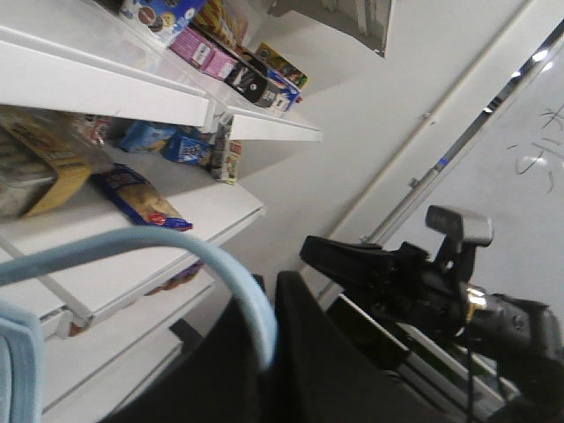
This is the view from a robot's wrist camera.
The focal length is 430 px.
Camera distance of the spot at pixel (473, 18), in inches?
50.9 in.
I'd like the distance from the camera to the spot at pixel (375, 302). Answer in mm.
385 mm.
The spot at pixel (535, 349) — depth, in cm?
39.4 cm.
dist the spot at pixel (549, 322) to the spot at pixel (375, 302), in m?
0.167 m.
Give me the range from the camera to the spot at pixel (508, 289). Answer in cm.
106.0 cm.
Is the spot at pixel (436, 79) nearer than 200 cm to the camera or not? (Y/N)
Y.
